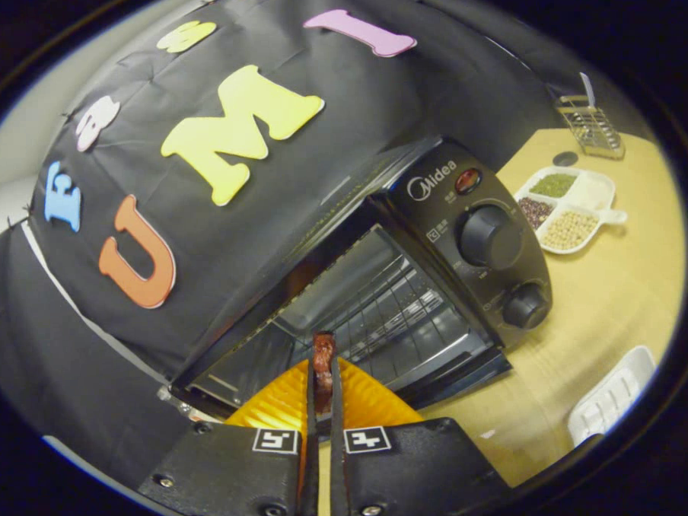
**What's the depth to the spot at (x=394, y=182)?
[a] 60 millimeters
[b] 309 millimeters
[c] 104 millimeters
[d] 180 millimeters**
c

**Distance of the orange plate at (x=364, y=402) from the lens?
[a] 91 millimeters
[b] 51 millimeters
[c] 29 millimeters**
a

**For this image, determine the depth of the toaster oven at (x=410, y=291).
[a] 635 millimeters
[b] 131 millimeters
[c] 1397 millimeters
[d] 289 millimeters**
d

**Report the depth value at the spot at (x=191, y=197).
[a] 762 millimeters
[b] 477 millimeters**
b

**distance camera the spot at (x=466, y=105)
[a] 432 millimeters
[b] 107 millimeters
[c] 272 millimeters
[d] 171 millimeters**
a

